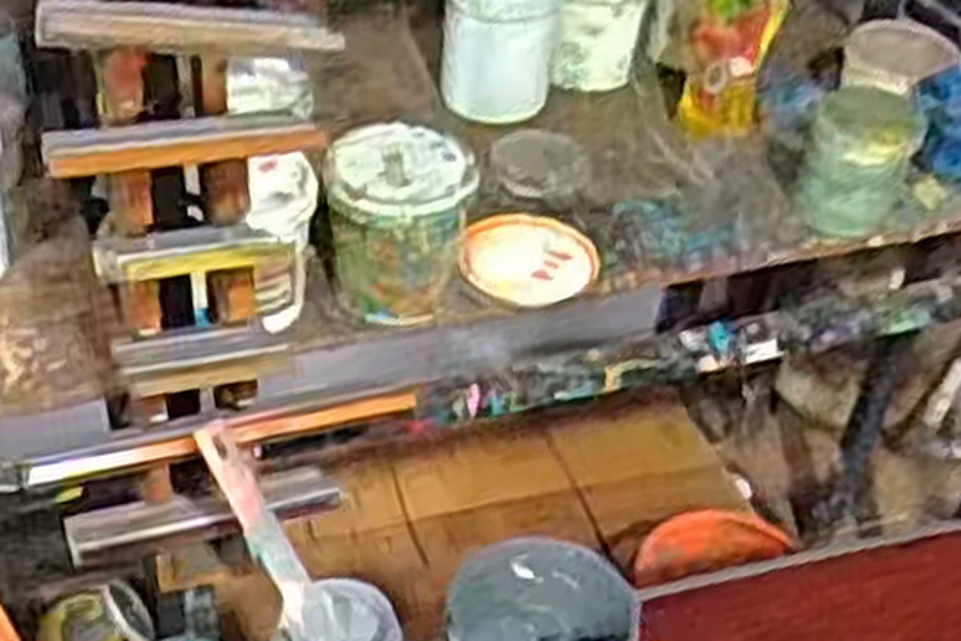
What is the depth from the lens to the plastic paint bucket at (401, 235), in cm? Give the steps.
Edge pixels: (401, 121), (401, 325)
Physical span across the view ≈ 17.6 cm
Span in pixels = 325 − 121 = 204 px
Focal length ≈ 1340 px
Depth = focal length × physical span ÷ span in pixels = 1340 × 17.6 ÷ 204 = 115.6 cm
